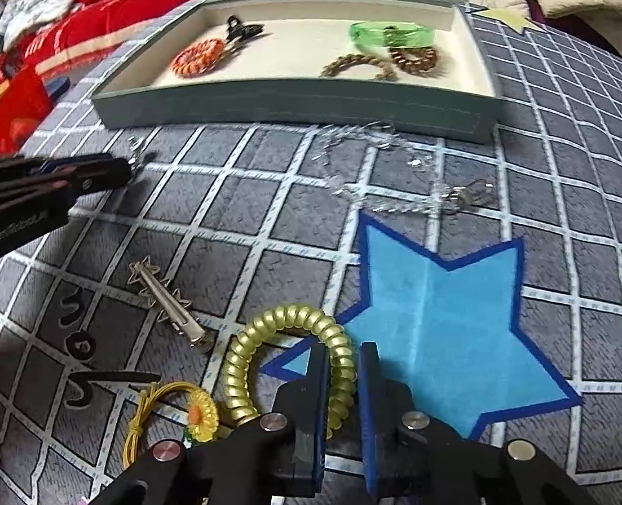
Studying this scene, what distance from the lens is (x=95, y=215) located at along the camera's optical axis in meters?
0.189

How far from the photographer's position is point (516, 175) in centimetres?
17.8

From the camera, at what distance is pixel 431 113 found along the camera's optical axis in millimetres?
184

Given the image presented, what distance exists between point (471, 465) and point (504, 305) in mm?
101

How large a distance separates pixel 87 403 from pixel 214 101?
18.9 centimetres

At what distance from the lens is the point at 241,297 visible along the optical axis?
15.0 centimetres

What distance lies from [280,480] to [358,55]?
278 mm

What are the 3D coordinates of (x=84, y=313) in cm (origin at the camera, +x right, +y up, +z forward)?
(-12.0, -3.0, 15.3)

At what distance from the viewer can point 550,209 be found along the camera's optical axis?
163 millimetres

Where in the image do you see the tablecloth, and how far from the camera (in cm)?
(603, 277), 13.7 cm

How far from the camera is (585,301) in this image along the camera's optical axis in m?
0.132

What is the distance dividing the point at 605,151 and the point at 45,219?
0.352 meters

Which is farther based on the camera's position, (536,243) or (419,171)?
(419,171)

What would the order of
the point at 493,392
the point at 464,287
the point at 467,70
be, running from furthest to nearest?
the point at 467,70
the point at 464,287
the point at 493,392

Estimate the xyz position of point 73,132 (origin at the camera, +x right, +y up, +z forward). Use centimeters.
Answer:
(-22.1, 11.2, 25.2)

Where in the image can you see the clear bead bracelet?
(378, 164)

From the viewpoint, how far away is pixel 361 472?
107 millimetres

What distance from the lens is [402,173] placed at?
0.182 metres

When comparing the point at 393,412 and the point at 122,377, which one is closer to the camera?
the point at 393,412
